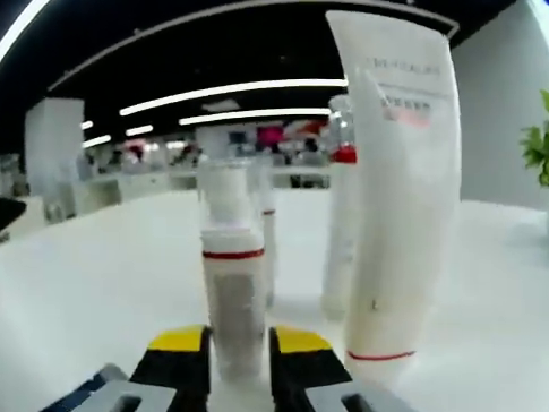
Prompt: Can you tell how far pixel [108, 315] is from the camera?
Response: About 15.6 centimetres.

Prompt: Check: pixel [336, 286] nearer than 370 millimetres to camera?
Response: Yes.

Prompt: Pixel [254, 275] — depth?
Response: About 10.0 centimetres.

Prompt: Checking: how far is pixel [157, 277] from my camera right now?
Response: About 23.6 centimetres.

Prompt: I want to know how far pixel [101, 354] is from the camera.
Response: About 11.0 centimetres.

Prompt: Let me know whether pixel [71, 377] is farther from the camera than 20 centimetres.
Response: No.

